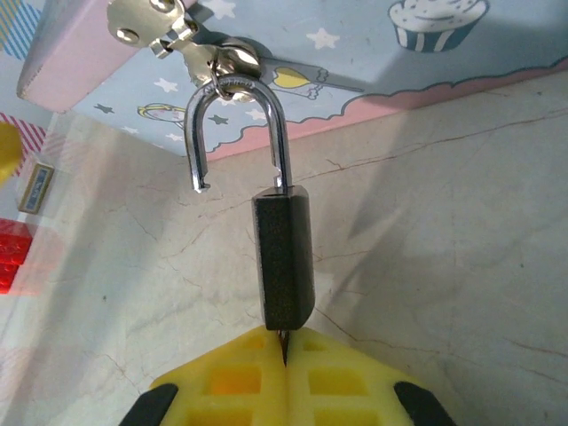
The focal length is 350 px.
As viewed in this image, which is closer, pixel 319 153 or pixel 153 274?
pixel 319 153

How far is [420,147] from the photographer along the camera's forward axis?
9.4cm

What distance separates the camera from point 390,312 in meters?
0.088

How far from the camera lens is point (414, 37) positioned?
73mm

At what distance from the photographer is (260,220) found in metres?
0.073

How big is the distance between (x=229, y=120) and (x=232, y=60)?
39 mm

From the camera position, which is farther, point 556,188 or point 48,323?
point 48,323

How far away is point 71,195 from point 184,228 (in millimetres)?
215

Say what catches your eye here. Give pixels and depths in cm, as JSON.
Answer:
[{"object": "padlock", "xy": [284, 262], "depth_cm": 7.3}]

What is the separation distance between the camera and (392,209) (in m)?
0.095

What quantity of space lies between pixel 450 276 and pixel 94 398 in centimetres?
19.4

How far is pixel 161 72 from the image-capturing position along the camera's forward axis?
0.329 feet

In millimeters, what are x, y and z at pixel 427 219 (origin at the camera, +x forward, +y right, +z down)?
(88, 37, 1)

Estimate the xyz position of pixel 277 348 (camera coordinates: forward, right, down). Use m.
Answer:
(0.077, -0.001, 0.030)

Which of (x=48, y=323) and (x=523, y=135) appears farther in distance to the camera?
(x=48, y=323)

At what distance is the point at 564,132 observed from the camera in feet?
0.238

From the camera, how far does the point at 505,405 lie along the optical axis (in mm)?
68
